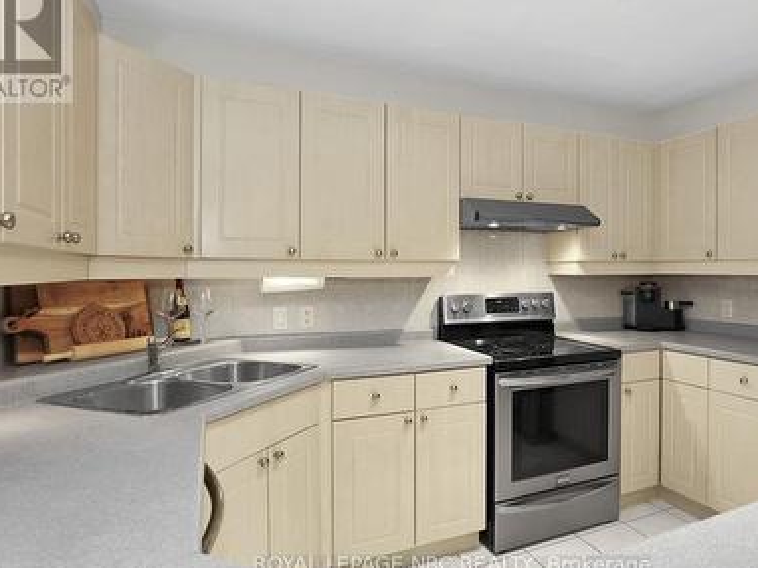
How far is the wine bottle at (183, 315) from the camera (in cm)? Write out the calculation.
Edges: (181, 280), (181, 342)
True size ≈ 29.1 cm
Size in the image = 342 − 280 = 62 px
Focal length ≈ 490 px
Distance = focal length × true size / size in the image = 490 × 29.1 / 62 = 230.0 cm
